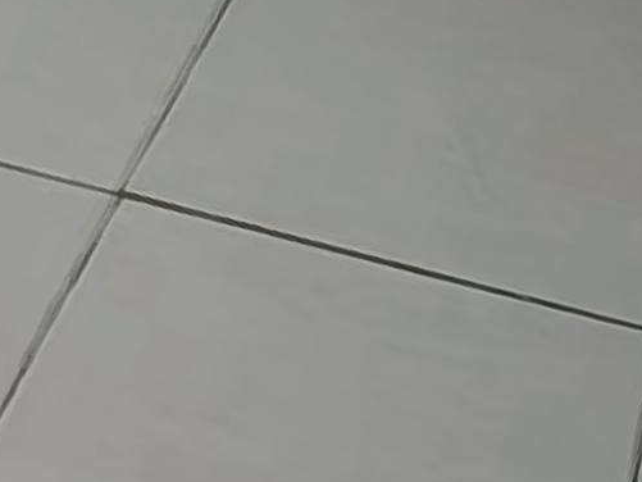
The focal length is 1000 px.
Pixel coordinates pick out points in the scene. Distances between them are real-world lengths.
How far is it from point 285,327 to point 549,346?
0.584 ft

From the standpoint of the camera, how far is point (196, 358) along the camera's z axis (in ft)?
2.226

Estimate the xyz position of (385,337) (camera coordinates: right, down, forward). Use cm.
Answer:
(4.5, 6.6, 67.8)

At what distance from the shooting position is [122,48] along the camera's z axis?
0.908 metres

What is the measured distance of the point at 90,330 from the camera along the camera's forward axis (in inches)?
27.11

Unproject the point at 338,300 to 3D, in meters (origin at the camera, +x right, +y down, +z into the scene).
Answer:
(0.014, 0.041, 0.686)

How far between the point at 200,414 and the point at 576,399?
245 mm

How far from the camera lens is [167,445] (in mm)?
659

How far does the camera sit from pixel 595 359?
64.2 centimetres

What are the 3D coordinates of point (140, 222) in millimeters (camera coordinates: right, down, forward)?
(-122, -13, 715)

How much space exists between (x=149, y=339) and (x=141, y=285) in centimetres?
3.8

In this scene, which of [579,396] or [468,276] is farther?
[468,276]

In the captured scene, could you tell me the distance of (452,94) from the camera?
796 mm

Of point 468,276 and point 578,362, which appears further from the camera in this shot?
point 468,276

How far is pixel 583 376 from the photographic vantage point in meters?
0.641

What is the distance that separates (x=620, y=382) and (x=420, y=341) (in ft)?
0.447

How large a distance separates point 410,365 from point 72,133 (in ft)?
1.239

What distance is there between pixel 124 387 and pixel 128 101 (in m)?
0.308

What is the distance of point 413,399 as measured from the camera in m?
0.662

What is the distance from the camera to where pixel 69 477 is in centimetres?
65.2
